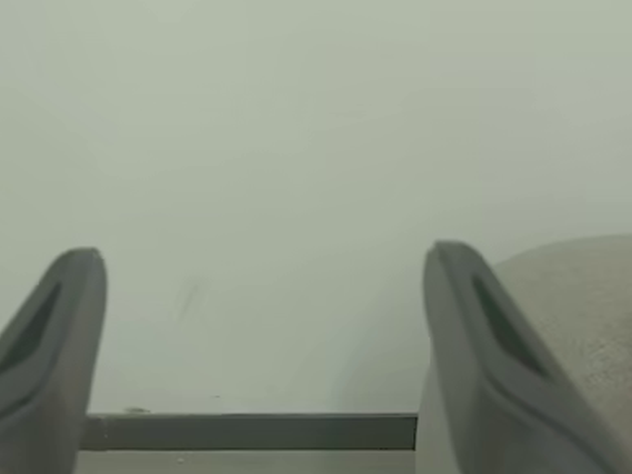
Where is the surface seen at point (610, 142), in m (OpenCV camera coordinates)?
(0.266, -0.084, 0.779)

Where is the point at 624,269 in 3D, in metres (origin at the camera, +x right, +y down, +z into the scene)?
(0.192, 0.021, 0.529)

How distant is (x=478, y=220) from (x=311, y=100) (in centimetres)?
20.0

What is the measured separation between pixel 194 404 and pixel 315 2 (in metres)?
0.45

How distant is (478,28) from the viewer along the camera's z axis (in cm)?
73.4

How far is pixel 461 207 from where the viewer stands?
80.4 centimetres

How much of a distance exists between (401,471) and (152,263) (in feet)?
1.19

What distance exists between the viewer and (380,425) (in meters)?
0.91

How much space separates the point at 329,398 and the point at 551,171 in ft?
1.09

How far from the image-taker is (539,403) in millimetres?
84

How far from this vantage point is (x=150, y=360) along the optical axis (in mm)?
868

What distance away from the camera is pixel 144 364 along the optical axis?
869mm

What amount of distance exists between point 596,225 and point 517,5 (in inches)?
8.96

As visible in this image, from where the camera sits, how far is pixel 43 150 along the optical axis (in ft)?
2.51

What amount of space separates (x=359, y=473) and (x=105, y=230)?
0.39m

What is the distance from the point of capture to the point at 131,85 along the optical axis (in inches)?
29.31

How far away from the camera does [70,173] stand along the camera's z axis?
776 millimetres

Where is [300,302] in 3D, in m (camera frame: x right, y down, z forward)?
(-0.016, 0.068, 0.845)
